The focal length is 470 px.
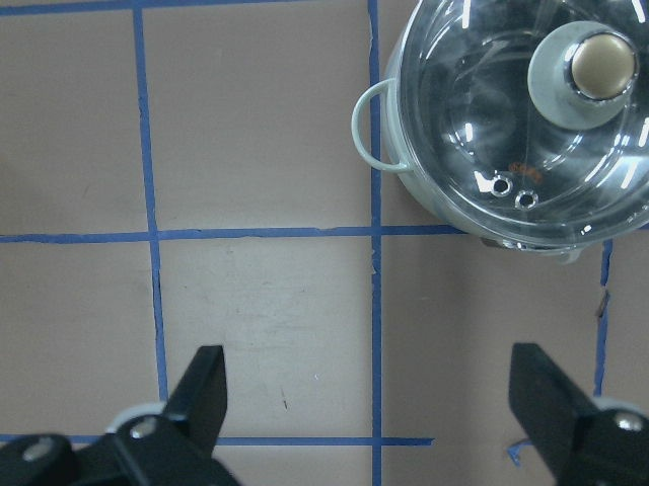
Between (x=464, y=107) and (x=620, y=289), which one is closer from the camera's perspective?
(x=464, y=107)

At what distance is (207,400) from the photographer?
123 millimetres

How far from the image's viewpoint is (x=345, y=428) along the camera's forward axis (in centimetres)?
53.5

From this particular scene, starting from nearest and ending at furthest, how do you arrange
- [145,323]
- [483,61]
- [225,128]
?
[483,61] < [225,128] < [145,323]

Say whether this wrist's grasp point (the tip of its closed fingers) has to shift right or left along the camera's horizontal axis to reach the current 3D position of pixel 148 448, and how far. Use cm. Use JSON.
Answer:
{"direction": "left", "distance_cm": 4.7}

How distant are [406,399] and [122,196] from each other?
380 millimetres

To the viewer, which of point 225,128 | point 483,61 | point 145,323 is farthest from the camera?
point 145,323

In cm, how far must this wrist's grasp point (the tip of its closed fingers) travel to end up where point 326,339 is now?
36.9

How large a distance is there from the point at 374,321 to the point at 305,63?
0.921 feet

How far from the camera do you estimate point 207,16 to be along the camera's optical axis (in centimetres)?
48.0

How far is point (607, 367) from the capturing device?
1.685 ft

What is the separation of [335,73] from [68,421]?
1.618ft

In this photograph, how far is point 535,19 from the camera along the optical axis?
41.1cm

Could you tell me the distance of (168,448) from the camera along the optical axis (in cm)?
9.2

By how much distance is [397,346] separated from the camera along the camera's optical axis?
519 millimetres

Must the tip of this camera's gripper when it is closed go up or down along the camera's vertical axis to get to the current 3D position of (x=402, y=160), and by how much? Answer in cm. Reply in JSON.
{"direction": "up", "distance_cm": 10.2}

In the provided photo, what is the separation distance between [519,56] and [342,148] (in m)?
0.185

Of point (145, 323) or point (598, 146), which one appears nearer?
point (598, 146)

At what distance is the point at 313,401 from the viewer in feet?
1.744

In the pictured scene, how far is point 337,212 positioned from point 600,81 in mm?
275

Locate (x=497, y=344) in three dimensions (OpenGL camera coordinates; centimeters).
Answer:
(17.8, -11.3, -51.5)

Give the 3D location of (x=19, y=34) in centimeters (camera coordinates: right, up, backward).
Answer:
(-32.5, 21.4, -48.9)

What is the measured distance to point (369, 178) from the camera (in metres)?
0.496

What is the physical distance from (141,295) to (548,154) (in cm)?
44.1

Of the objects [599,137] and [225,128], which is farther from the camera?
[225,128]

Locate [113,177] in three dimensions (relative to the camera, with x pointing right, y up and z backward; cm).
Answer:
(-23.4, 6.8, -50.4)

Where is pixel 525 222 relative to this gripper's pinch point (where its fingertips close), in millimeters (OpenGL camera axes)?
(138, 53, -208)
